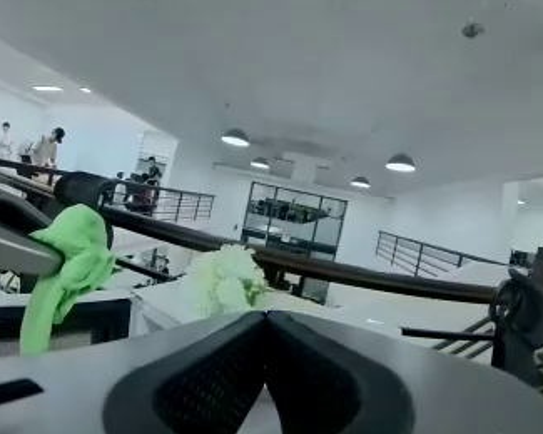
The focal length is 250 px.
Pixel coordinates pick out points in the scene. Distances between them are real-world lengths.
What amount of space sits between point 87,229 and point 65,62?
13.718 ft

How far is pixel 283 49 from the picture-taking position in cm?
298.1

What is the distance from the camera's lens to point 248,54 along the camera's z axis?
3.110 metres

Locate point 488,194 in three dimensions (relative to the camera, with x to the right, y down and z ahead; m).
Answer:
(3.774, -0.303, 3.600)

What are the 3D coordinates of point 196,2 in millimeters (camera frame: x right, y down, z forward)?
(-863, -2439, 2219)

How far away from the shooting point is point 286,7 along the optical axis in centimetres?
232.3

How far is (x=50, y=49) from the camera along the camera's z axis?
7.350 feet

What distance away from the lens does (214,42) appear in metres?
2.868

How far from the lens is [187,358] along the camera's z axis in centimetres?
7.0

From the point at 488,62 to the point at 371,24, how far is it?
1.585 metres

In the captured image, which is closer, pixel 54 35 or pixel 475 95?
pixel 54 35

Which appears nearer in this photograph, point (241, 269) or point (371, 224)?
point (241, 269)

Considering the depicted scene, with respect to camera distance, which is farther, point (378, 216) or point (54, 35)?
point (378, 216)

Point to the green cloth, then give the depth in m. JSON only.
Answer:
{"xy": [65, 266], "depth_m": 0.197}

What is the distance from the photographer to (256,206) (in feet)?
24.082

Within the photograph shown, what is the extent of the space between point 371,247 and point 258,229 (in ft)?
11.060

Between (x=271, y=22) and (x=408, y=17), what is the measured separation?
5.310ft

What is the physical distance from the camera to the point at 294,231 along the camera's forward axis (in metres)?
7.358
